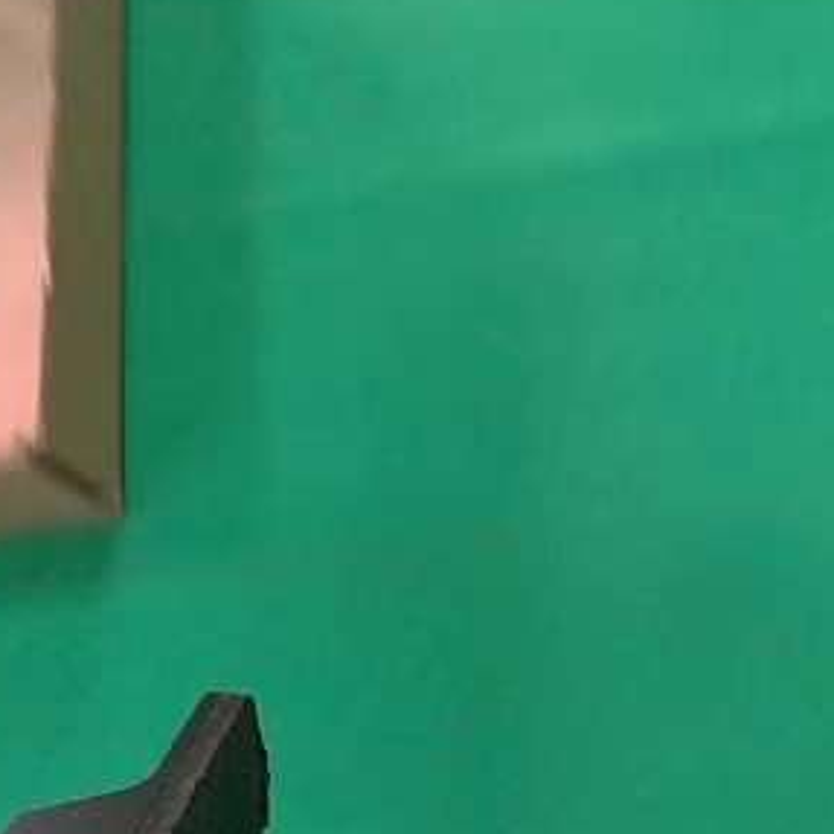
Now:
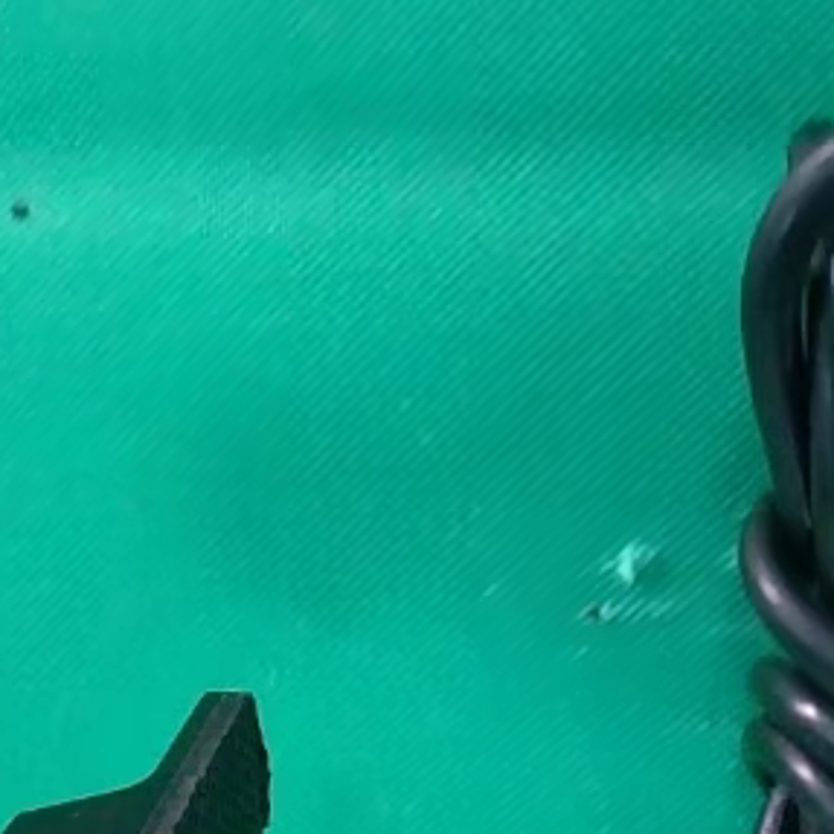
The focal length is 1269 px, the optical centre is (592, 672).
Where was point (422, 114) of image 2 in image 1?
out of view
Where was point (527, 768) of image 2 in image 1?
out of view
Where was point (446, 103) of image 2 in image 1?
out of view
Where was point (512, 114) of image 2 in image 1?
out of view
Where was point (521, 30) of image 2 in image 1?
out of view
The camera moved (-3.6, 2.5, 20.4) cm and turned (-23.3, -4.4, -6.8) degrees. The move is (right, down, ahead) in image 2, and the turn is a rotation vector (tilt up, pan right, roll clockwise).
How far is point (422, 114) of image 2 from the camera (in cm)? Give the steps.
Same point in image 1: out of view, so can't triangulate
Depth ≈ 18.4 cm
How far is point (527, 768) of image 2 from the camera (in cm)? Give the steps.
Same point in image 1: out of view, so can't triangulate
Depth ≈ 20.0 cm
